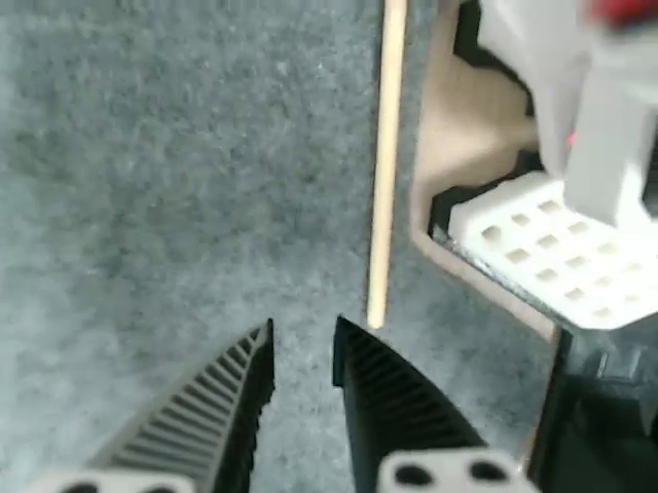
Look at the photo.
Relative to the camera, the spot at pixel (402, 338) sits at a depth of 6.3 inches.
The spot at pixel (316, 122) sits 5.4 inches from the camera.
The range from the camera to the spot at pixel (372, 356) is 4.3 inches.
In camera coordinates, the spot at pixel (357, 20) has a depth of 5.0 inches.
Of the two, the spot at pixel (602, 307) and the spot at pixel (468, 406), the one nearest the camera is the spot at pixel (602, 307).
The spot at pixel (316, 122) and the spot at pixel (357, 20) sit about 1.1 inches from each other.
